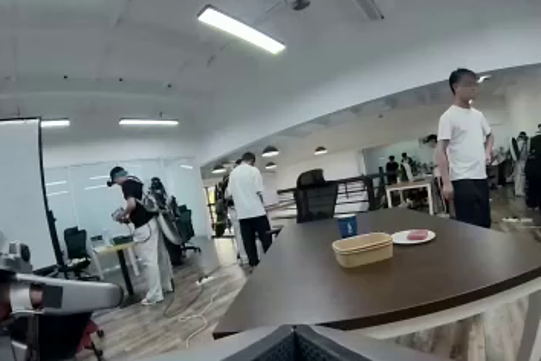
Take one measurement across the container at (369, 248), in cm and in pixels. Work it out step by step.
True size ≈ 16.5 cm
Endpoints: (337, 255), (392, 243)
Apparent size = √((392 − 337)² + (255 − 243)²) = 56 px
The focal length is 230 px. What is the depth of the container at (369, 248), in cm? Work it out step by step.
Distance = focal length × true size / apparent size = 230 × 16.5 / 56 = 67.8 cm
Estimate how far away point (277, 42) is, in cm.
248.4
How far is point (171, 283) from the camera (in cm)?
290.1
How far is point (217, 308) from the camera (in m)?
2.297
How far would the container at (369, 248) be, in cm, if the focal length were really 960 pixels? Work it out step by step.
Distance = focal length × true size / apparent size = 960 × 16.5 / 56 = 282.9 cm
